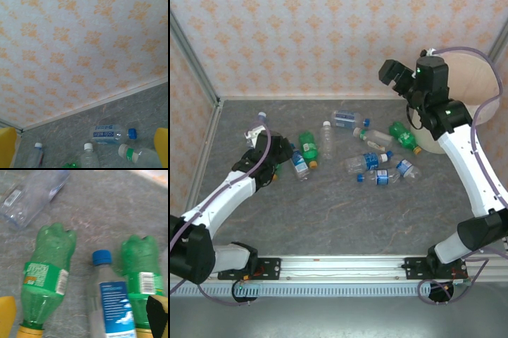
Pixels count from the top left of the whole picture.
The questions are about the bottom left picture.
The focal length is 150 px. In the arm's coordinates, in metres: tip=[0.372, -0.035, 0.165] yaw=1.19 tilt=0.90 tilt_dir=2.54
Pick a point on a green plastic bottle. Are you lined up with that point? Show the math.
Green plastic bottle: at (47, 278)
Spot straight below the gripper: (57, 309)
Error right in the image ≈ -0.016 m
Error up in the image ≈ 0.035 m
Image right, in the arm's axes = (cos(yaw), sin(yaw)) = (cos(1.19), sin(1.19)) = (0.372, 0.928)
Image up, in the arm's axes = (-sin(yaw), cos(yaw)) = (-0.928, 0.372)
Move = error right × image right + error up × image up = -0.016 × (0.372, 0.928) + 0.035 × (-0.928, 0.372) = (-0.038, -0.002) m
Target = tip + move = (0.372, -0.035) + (-0.038, -0.002) = (0.334, -0.037) m
Distance to move = √((-0.038)² + (-0.002)²) = 0.038 m
Lined up (within 0.02 m)? 0.038 ≥ 0.02, so no
